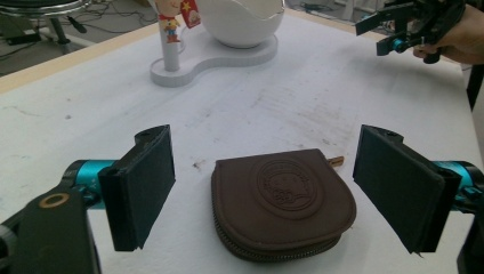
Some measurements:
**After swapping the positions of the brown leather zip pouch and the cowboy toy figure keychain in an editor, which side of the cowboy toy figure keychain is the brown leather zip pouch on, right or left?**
Left

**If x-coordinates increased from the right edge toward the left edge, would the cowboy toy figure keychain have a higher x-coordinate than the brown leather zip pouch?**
Yes

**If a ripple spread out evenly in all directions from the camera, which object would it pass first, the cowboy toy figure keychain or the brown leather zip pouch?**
The brown leather zip pouch

